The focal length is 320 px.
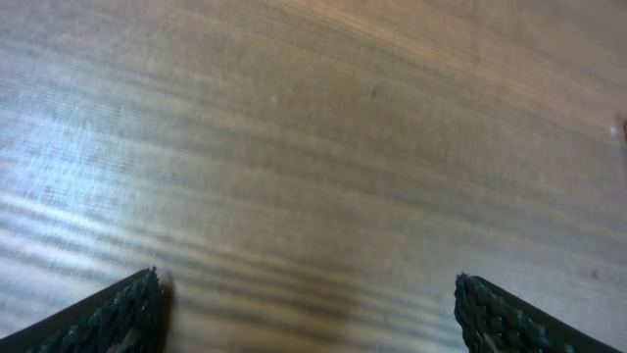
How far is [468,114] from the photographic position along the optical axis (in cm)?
16.9

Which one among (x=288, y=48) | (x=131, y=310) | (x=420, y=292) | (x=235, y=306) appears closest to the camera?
(x=131, y=310)

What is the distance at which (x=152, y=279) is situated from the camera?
92 mm

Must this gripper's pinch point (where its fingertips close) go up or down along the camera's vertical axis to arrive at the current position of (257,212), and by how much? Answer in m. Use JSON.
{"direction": "up", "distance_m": 0.021}

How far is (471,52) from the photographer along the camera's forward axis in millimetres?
188

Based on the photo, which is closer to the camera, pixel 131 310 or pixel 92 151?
pixel 131 310

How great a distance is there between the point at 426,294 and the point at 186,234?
95 millimetres

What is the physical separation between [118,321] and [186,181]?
5.1 centimetres

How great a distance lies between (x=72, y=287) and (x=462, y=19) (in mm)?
235

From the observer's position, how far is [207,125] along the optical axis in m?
0.125

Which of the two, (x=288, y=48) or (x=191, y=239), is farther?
(x=288, y=48)

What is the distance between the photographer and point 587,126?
0.640ft

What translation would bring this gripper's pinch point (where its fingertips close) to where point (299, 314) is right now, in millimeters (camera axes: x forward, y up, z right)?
(15, -14, -4)

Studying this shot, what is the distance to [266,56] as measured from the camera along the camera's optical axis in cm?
14.4

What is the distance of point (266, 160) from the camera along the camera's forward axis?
0.416 feet

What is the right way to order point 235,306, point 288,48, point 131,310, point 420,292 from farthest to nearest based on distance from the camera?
point 288,48, point 420,292, point 235,306, point 131,310

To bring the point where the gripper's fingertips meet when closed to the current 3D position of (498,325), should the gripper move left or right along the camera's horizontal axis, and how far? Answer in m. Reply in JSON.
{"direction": "right", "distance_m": 0.048}

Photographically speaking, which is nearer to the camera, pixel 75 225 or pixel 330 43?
pixel 75 225

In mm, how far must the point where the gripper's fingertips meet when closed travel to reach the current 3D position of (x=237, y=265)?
30

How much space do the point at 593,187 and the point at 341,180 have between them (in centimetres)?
15.2

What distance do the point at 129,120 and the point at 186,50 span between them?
1.55 inches

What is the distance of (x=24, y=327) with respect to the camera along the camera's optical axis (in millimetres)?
89

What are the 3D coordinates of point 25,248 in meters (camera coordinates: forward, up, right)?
(0.095, -0.021, -0.087)

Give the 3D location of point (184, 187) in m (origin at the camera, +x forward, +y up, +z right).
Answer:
(0.114, -0.004, -0.047)

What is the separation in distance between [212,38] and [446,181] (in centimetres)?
12.4

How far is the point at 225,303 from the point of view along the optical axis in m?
0.105

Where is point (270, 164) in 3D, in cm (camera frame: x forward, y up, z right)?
(12.7, 0.5, -1.7)
